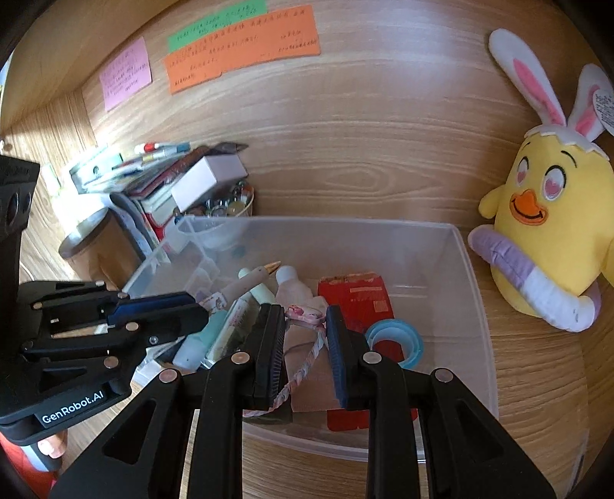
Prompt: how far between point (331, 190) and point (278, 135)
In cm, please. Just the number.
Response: 9.5

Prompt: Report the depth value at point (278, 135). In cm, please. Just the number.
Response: 25.5

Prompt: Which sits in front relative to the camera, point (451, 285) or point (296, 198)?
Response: point (451, 285)

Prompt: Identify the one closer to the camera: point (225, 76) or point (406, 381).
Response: point (406, 381)

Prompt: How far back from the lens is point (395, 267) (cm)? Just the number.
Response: 20.1

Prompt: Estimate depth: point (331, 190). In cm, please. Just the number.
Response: 28.6

